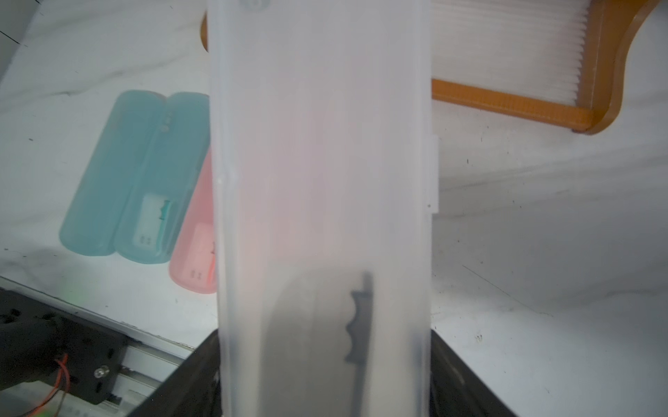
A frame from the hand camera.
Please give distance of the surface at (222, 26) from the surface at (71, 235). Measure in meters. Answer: 0.391 m
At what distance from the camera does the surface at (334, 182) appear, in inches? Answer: 3.1 in
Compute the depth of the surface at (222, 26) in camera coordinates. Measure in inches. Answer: 3.1 in
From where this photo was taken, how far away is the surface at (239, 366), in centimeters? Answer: 7.6 cm
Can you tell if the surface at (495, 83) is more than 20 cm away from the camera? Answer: yes
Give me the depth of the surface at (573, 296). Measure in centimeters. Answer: 25.1 cm
